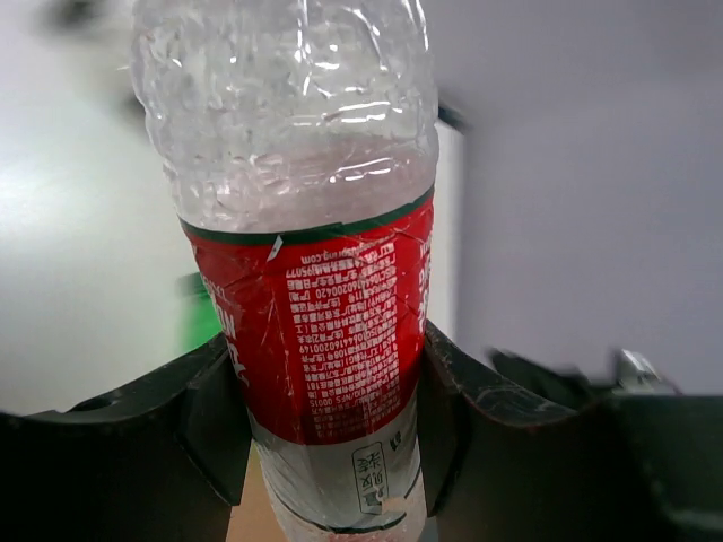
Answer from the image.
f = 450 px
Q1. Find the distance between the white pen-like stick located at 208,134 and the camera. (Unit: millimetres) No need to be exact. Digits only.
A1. white pen-like stick not found

